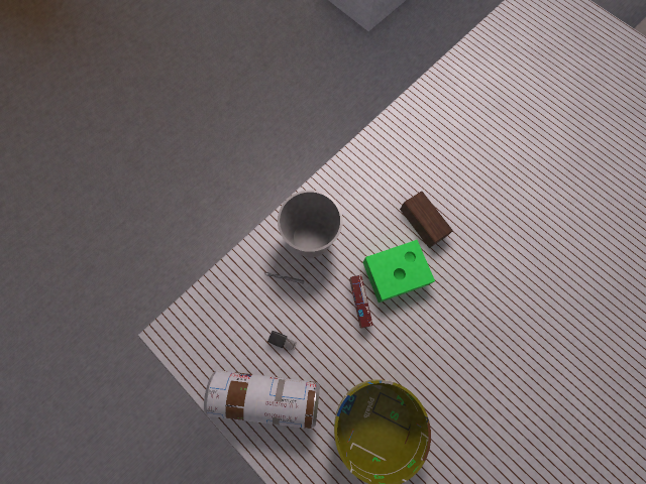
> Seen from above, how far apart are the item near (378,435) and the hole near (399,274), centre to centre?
19.0 centimeters
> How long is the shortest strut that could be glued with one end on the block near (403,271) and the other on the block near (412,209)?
1.8 centimeters
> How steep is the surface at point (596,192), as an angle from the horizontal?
0 degrees
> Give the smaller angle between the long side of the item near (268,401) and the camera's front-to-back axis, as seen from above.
86 degrees
